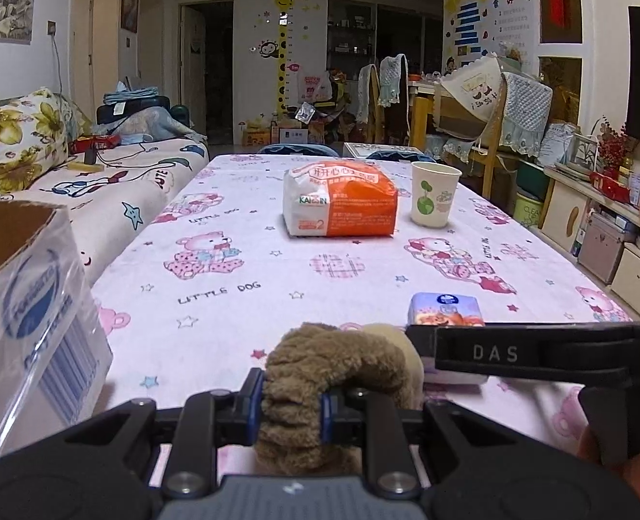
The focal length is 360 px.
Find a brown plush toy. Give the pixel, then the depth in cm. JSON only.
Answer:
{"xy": [333, 364], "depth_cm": 11.1}

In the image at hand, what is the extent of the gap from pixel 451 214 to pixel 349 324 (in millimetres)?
301

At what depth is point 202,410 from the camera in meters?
0.084

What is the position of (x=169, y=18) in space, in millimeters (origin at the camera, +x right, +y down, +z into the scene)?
(-1404, -2436, 2769)

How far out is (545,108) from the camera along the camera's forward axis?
1.370 meters

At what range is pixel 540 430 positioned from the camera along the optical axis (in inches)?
5.78

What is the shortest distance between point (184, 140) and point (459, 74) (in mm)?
1244

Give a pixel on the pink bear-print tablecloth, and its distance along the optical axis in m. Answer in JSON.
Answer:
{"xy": [222, 243], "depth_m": 0.327}

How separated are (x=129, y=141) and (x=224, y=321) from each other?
146.0cm

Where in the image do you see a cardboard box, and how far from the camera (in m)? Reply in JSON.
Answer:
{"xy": [4, 291], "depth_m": 0.075}

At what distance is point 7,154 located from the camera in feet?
2.386

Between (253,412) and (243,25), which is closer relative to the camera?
(253,412)

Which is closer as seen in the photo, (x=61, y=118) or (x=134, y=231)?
(x=134, y=231)

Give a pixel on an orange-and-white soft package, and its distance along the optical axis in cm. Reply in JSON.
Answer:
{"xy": [339, 201], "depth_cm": 33.4}

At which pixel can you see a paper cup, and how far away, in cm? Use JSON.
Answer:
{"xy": [435, 195], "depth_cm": 38.3}

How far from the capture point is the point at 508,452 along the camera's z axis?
62 mm

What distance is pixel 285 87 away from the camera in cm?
328.9

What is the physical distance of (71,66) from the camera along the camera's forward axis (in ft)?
4.439

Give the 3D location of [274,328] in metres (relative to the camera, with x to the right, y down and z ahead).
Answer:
(-0.028, 0.042, 0.218)

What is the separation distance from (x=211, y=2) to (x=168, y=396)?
392.4 cm

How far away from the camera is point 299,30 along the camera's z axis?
3.059m

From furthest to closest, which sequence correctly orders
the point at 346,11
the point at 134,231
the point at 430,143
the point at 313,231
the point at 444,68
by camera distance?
the point at 346,11 → the point at 444,68 → the point at 430,143 → the point at 134,231 → the point at 313,231
